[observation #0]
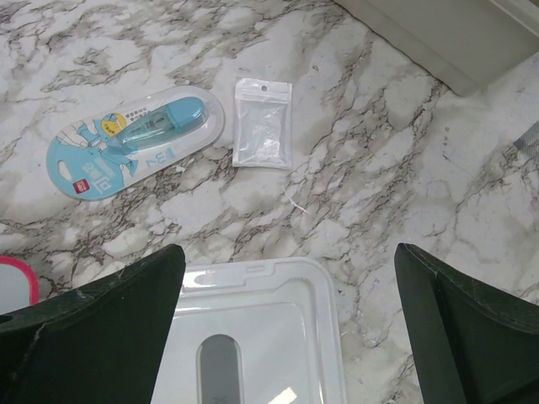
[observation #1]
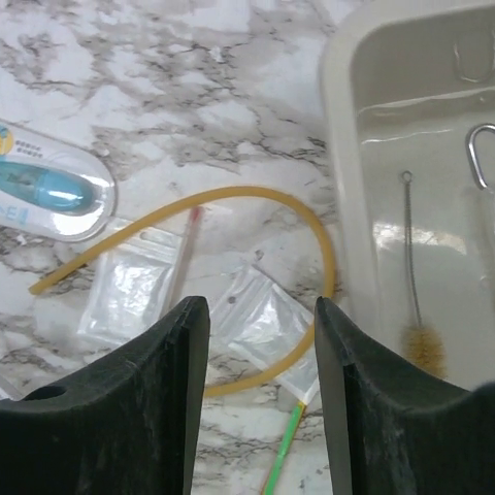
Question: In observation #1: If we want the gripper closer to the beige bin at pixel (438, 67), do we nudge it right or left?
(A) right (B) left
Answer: A

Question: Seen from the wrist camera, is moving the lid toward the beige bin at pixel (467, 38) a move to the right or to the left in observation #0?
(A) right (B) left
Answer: A

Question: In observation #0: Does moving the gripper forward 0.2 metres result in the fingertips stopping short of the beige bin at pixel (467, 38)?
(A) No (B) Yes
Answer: B

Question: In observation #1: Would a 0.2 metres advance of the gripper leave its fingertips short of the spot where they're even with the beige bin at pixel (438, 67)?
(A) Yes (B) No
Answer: B

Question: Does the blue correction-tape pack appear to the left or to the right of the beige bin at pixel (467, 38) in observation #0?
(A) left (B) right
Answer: A

